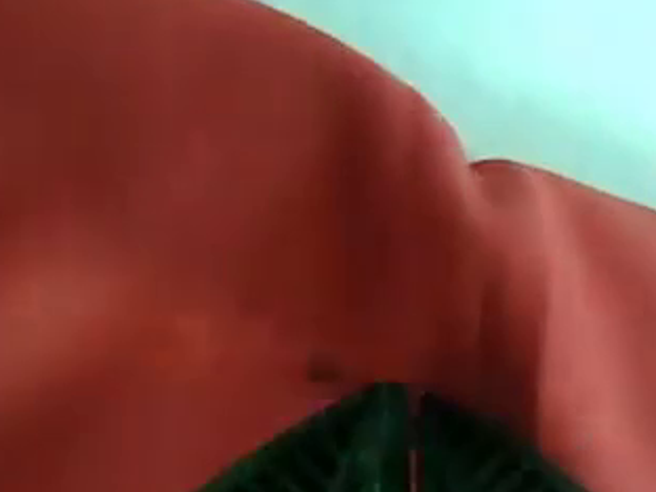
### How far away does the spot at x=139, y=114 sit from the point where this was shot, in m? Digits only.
0.14

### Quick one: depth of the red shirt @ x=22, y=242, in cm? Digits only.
14

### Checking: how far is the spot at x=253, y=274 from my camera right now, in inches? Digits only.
5

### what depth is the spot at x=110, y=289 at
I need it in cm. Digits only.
14

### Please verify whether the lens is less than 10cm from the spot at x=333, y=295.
no

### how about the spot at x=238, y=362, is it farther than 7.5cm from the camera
yes

